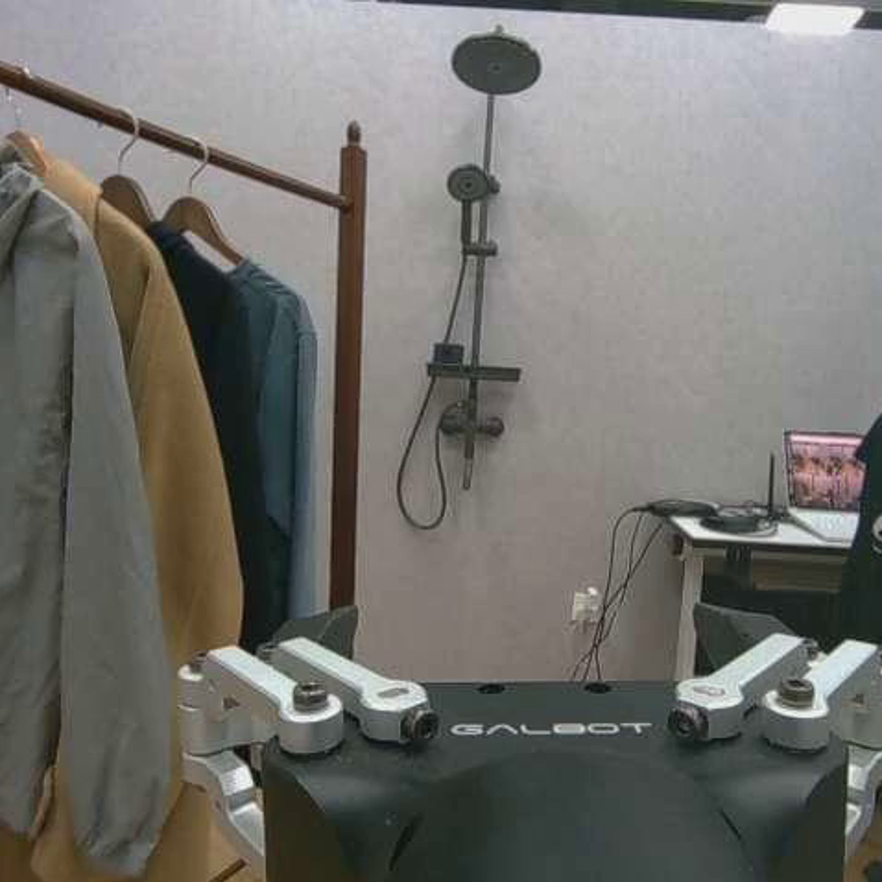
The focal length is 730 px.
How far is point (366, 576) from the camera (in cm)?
233.0
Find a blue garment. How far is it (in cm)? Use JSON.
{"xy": [285, 345], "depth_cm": 97.6}
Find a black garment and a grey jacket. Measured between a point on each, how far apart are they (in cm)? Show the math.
Black garment: at (214, 314), depth ≈ 88.9 cm
Grey jacket: at (41, 598), depth ≈ 72.5 cm
Offset across the image ≈ 33.6 cm
Depth offset = 88.9 − 72.5 = 16.4 cm
Straight-line distance = √(offset across the image² + depth offset²) = √(33.6² + 16.4²) = 37.4 cm
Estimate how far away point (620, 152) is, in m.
2.197
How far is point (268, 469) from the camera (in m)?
0.976
